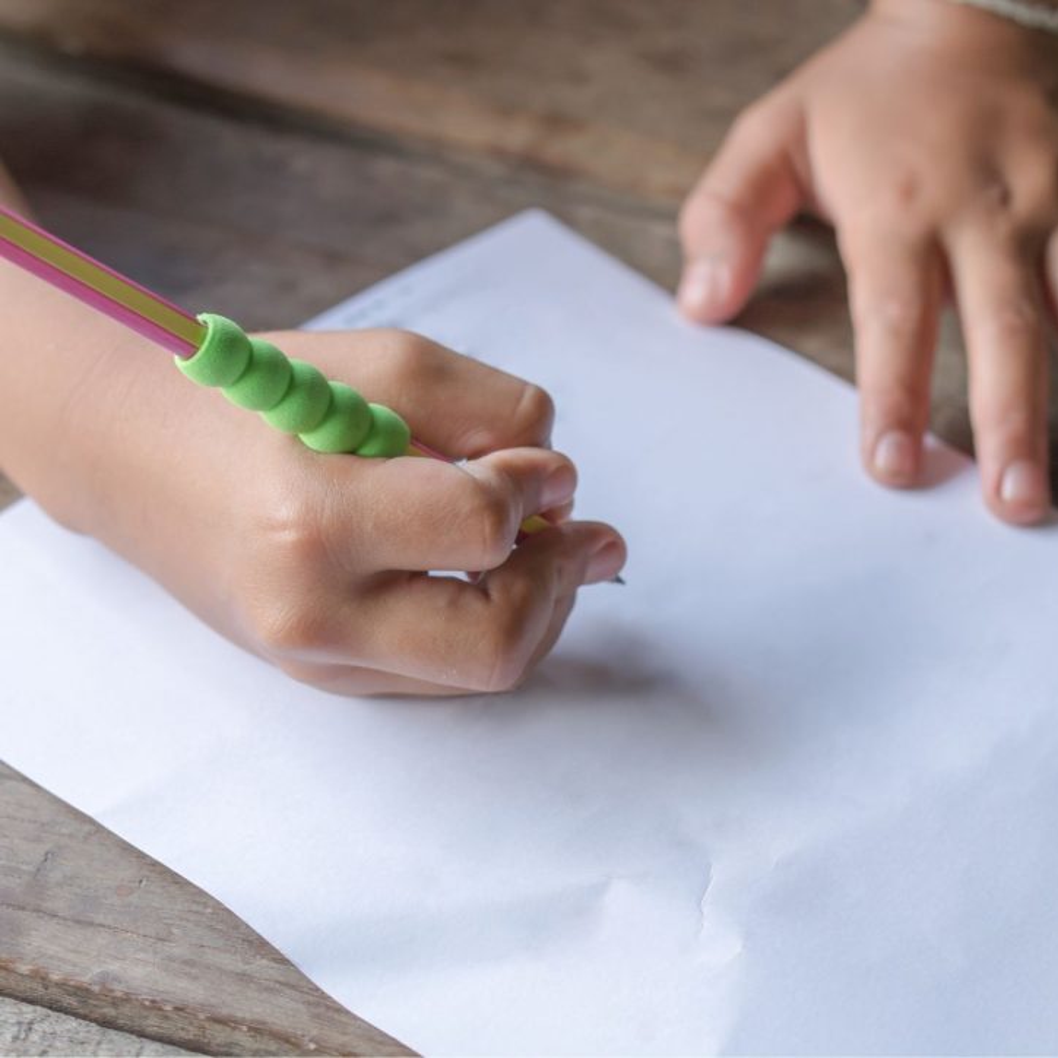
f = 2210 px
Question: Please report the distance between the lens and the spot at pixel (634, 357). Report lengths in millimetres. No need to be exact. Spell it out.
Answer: Four hundred sixty-seven millimetres

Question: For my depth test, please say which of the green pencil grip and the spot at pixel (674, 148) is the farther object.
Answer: The spot at pixel (674, 148)

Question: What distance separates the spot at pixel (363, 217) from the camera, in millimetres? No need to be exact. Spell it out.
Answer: Four hundred ninety-four millimetres

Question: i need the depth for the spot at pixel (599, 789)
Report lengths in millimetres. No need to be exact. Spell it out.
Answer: Three hundred eighty-eight millimetres

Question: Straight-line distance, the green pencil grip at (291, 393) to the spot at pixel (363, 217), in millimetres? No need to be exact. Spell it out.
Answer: One hundred fifty-six millimetres

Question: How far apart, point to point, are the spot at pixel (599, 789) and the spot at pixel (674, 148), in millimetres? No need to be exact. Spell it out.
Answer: One hundred eighty-four millimetres

